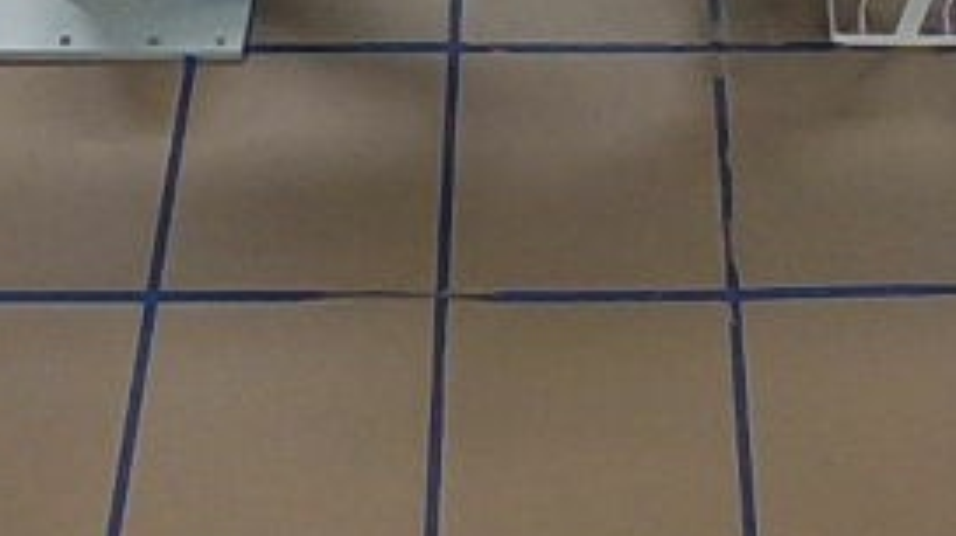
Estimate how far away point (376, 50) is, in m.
1.181
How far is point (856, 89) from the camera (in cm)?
115.4
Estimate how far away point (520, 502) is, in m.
0.980
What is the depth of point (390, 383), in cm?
102.5
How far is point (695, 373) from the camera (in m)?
1.028
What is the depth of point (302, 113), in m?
1.148
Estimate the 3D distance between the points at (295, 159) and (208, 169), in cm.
7.6
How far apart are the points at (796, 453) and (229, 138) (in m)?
0.550
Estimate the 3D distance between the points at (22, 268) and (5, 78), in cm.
19.3
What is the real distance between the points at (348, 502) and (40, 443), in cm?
24.8
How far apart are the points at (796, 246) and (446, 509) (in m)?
0.355
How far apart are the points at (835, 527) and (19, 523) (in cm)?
61.4
